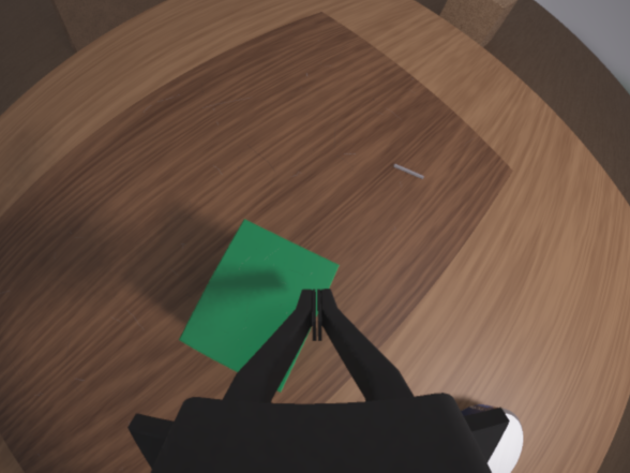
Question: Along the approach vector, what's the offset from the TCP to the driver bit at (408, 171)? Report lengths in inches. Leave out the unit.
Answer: 6.7

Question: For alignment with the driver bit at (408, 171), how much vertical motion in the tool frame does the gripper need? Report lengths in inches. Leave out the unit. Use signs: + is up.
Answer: +2.0

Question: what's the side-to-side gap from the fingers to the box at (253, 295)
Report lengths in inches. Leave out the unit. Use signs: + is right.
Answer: -1.3

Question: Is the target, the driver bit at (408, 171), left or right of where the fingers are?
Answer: right

